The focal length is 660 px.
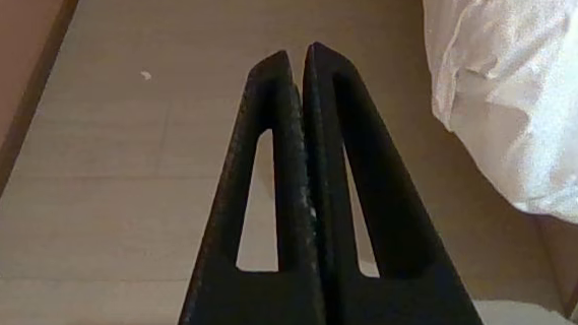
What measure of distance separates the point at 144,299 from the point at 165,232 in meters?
0.119

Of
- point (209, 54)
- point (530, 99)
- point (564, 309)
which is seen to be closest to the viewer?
point (530, 99)

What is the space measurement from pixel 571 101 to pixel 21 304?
804mm

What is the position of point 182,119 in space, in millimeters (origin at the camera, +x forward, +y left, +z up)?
(1229, 202, 82)

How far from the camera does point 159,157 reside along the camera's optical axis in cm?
116.3

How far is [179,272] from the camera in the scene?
1.004m

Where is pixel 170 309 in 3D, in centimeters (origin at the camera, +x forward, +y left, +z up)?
(96.4, 17.3, -21.0)

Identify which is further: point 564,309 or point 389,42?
point 389,42

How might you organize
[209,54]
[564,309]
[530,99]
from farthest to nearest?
1. [209,54]
2. [564,309]
3. [530,99]

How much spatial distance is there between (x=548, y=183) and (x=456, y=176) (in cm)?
45.3

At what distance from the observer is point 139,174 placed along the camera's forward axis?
113.8 centimetres

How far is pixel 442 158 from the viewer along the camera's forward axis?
1145 millimetres

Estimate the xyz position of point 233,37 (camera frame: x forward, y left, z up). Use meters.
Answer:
(1.387, 0.120, 0.268)

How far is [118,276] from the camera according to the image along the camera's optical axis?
1.012 meters

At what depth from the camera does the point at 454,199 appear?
3.575 feet

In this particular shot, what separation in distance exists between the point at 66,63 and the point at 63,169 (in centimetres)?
29.8

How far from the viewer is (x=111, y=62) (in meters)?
1.340

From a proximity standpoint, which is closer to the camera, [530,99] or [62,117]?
[530,99]

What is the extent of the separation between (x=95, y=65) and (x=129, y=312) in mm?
580

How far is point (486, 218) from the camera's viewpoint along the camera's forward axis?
1.060 metres

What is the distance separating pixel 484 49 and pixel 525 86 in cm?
4.9

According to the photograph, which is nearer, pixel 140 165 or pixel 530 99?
pixel 530 99

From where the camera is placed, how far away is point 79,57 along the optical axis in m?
1.352
